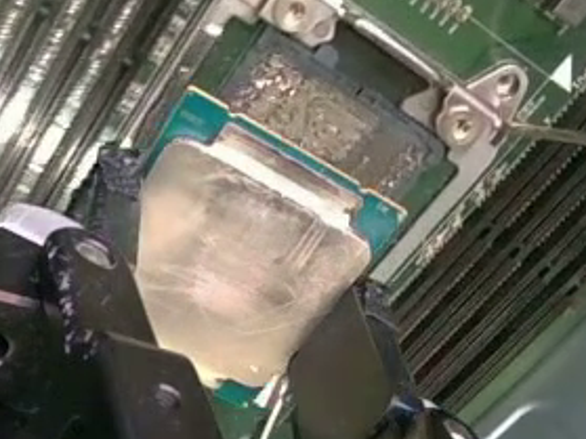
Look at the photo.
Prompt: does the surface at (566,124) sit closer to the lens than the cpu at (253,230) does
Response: No.

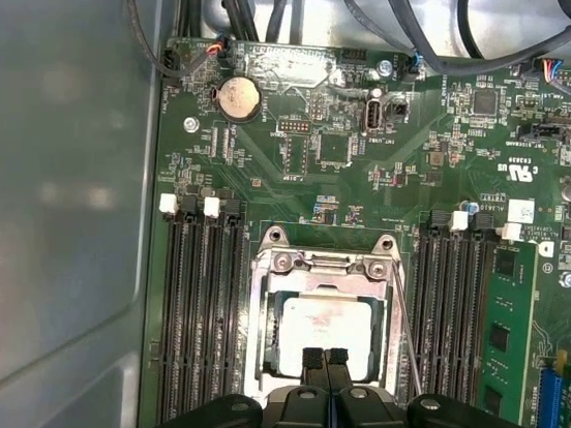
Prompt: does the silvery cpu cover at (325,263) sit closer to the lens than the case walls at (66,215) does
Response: No.

